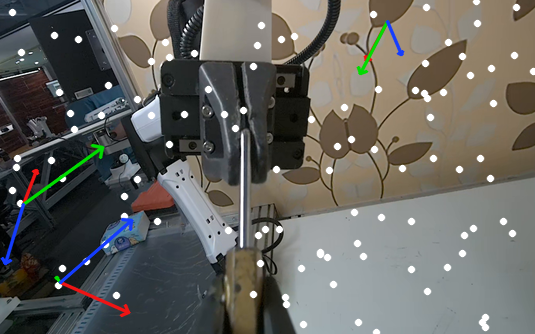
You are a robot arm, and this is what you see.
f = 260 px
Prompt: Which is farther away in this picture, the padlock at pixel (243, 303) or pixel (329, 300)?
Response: pixel (329, 300)

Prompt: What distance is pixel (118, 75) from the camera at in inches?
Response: 26.3 in

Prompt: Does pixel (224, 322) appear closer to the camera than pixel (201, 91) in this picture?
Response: yes

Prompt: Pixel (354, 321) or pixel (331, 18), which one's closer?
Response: pixel (331, 18)

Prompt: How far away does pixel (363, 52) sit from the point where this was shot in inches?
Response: 25.1 in

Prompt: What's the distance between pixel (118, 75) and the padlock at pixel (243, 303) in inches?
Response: 30.1 in

